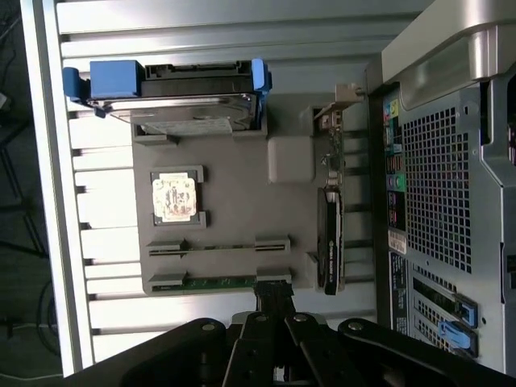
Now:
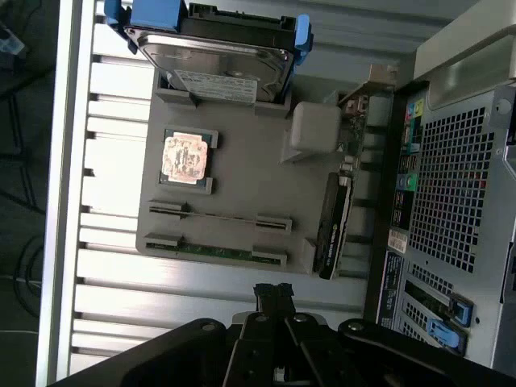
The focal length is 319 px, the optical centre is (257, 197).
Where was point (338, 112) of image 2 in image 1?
[309, 142]
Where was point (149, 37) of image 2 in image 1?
[113, 105]
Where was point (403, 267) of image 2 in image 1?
[408, 265]
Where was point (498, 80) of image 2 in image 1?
[463, 78]
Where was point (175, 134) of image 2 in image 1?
[161, 175]
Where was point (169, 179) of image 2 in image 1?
[163, 220]
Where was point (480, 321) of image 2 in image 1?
[487, 321]
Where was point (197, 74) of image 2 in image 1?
[168, 123]
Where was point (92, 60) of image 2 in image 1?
[69, 118]
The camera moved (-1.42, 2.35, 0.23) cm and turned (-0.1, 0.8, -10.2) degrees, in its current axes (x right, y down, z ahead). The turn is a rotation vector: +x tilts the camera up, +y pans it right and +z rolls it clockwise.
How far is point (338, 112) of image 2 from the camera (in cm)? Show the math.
Match in image 1: (309, 142)
Lens distortion: small
Without the rotation = (309, 142) rotated by (0.1, -0.8, 10.2) degrees = (313, 151)
Disparity in y = 151 - 112 = 39 px
Pixels from centre = 151 - 197 = -46 px
Depth = (focal length * move down - pixels from centre * move ahead) / disparity = (319 * 2.35 - (-46) * 0.23) / 39 = (749.65 - (-10.58)) / 39 = 760.23 / 39 = 19.5 cm
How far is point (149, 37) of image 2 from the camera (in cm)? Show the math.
Match in image 1: (113, 105)
Lens distortion: small
Without the rotation = (113, 105) rotated by (0.1, -0.8, 10.2) degrees = (126, 79)
Disparity in y = 79 - 37 = 42 px
Pixels from centre = 79 - 197 = -118 px
Depth = (focal length * move down - pixels from centre * move ahead) / disparity = (319 * 2.35 - (-118) * 0.23) / 42 = (749.65 - (-27.14)) / 42 = 776.79 / 42 = 18.5 cm
